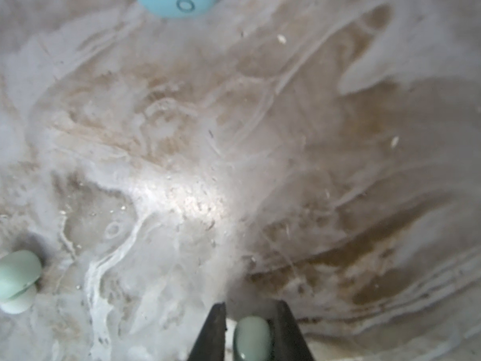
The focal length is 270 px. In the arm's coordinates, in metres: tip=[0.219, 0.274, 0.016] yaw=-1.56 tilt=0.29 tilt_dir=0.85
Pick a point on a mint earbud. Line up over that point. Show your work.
Mint earbud: pixel (252, 346)
Where the gripper would land: (252, 317)
Gap right in the image ≈ 0.002 m
Gap up in the image ≈ -0.002 m
Image right, in the arm's axes = (cos(yaw), sin(yaw)) = (cos(-1.56), sin(-1.56)) = (0.011, -1.000)
Image up, in the arm's axes = (-sin(yaw), cos(yaw)) = (1.000, 0.011)
Move = gap right × image right + gap up × image up = 0.002 × (0.011, -1.000) + (-0.002) × (1.000, 0.011) = (-0.002, -0.002) m
Target = tip + move = (0.219, 0.274) + (-0.002, -0.002) = (0.217, 0.272) m
Distance to move = √((-0.002)² + (-0.002)²) = 0.003 m
Lined up already (within 0.02 m)? 0.003 < 0.02, so yes
